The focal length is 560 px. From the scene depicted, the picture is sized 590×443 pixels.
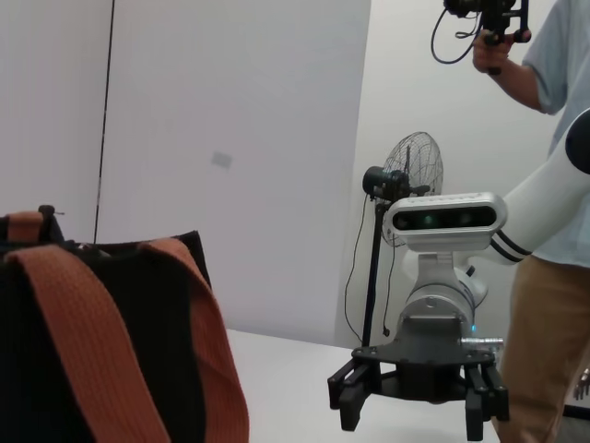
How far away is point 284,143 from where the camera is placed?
823 millimetres

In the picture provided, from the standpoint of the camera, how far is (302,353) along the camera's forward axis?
756 mm

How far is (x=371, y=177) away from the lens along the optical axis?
2.108 metres

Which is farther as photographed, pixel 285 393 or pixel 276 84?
pixel 276 84

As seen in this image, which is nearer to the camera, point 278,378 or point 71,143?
point 278,378

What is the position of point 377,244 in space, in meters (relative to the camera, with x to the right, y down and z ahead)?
(0.342, 0.077, 2.163)

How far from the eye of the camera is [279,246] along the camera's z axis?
83.6cm

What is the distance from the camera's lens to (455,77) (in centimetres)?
204.9

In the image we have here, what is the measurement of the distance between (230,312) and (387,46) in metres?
1.522

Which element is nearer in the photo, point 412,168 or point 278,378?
point 278,378

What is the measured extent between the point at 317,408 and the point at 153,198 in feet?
1.399

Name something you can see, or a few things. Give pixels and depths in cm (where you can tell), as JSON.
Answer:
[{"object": "standing fan", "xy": [411, 165], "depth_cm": 210.4}, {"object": "person", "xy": [544, 278]}]

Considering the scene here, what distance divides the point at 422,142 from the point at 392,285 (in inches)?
22.52

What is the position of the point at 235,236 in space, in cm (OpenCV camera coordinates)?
(-8.0, 1.9, 84.3)

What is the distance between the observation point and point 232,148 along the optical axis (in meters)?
0.831

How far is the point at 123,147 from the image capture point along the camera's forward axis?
0.852 metres

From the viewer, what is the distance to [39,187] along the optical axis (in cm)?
71.8

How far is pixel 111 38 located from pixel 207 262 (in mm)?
365
